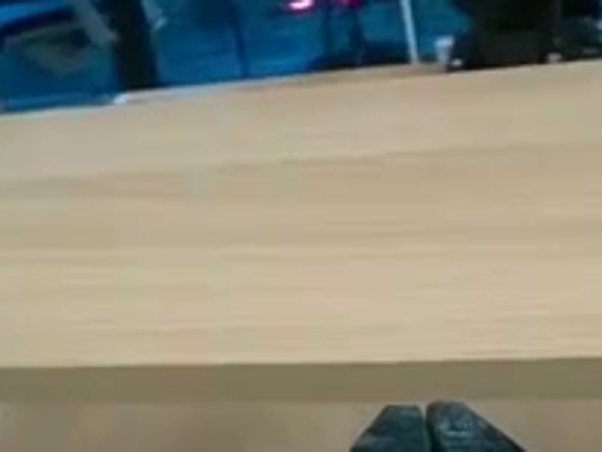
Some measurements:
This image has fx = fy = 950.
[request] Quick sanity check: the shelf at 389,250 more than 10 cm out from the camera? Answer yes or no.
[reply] Yes
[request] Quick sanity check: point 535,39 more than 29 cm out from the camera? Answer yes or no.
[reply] Yes
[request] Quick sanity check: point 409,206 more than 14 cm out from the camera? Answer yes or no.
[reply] Yes
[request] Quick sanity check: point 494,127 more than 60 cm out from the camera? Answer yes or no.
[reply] No
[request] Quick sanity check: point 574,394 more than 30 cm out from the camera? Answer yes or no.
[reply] No
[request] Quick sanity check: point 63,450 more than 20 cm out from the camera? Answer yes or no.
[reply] Yes
